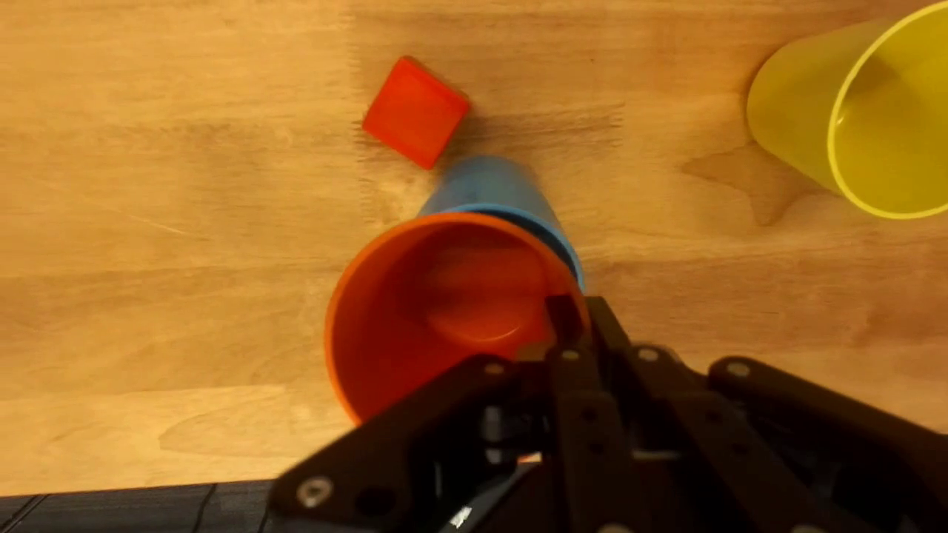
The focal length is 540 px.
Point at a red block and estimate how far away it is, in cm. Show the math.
Location: (416, 113)
Edges: (381, 91), (451, 135)
Span in pixels = √((451 − 381)² + (135 − 91)²) = 83 px
True span ≈ 3.6 cm
Depth = focal length × true span ÷ span in pixels = 540 × 3.6 ÷ 83 = 23.4 cm
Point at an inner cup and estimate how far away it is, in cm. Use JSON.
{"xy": [890, 112], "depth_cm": 25.3}
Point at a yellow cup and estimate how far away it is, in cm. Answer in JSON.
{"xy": [867, 154], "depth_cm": 25.4}
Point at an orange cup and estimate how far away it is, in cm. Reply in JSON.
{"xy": [446, 286], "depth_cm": 22.5}
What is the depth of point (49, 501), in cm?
135.5
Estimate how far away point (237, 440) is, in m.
0.34
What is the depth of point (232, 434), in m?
0.34
